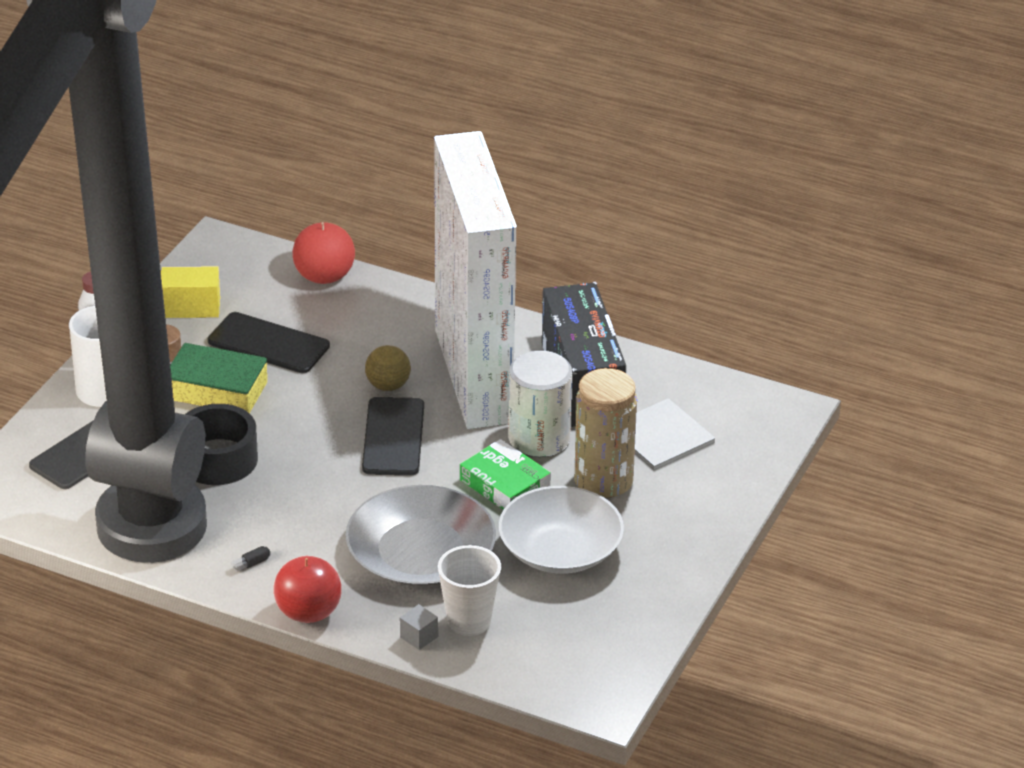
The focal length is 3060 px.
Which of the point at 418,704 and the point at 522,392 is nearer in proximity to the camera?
the point at 522,392

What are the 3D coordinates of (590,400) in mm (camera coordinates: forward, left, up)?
(3521, -90, -19)

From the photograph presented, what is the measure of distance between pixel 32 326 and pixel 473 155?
1.420 m

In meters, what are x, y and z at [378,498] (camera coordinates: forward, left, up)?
(3.566, 0.155, -0.133)

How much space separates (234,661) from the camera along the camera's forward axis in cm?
426.2

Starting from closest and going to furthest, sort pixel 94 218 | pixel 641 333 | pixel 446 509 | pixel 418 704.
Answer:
pixel 94 218 < pixel 446 509 < pixel 418 704 < pixel 641 333

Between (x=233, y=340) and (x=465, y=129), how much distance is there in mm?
1565

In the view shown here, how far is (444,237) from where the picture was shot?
3695 mm

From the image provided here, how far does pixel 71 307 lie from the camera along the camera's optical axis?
490.0 centimetres

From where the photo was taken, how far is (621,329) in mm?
4871

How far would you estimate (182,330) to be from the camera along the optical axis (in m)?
3.852

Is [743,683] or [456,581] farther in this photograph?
[743,683]

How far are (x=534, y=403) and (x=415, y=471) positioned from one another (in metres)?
0.164

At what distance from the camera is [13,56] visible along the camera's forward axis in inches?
117.14

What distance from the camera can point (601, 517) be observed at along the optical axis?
3.547 meters

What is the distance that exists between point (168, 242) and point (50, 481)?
57.89 inches

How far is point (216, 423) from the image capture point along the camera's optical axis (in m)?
3.668

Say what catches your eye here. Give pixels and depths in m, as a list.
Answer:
- bowl (561, 528): 3.557 m
